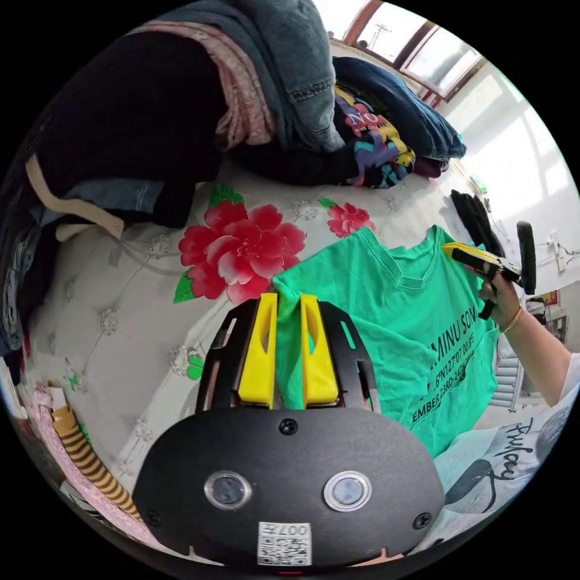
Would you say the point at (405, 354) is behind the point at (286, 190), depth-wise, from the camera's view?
No
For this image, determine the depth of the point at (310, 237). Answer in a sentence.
The camera is 0.218 m from the point at (310, 237).
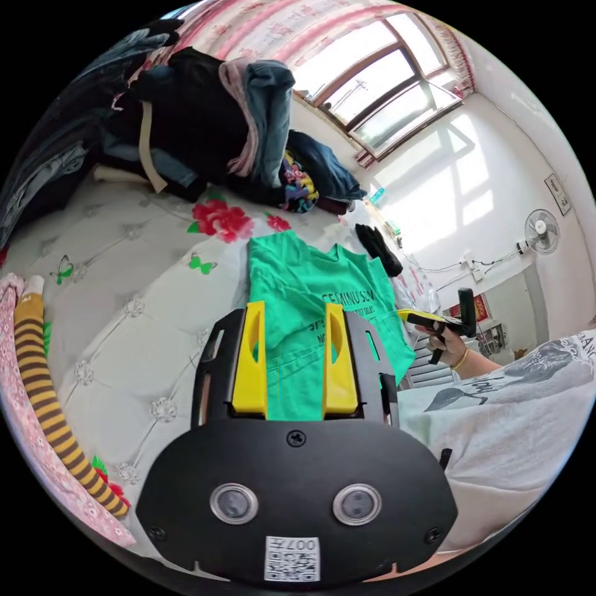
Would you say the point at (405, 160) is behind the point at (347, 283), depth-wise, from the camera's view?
Yes
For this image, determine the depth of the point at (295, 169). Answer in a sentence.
The camera is 0.476 m from the point at (295, 169).
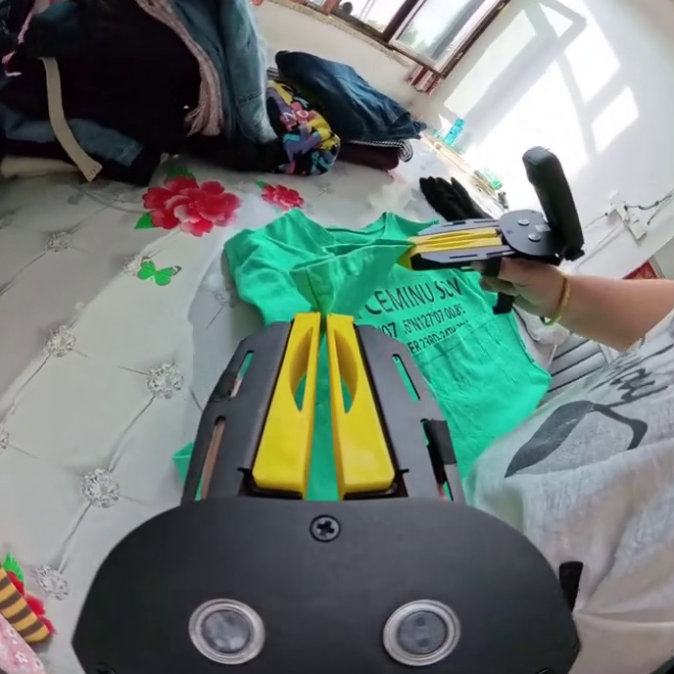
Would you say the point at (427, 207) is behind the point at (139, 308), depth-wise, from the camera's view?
Yes
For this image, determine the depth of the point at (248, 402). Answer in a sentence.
The camera is 0.080 m from the point at (248, 402).
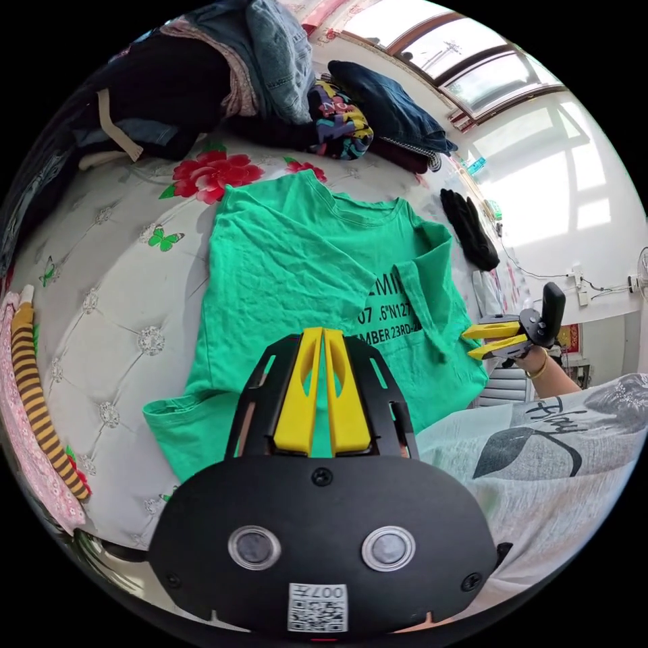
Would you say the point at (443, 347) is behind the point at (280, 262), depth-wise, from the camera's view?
Yes
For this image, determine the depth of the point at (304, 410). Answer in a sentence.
The camera is 0.072 m from the point at (304, 410).
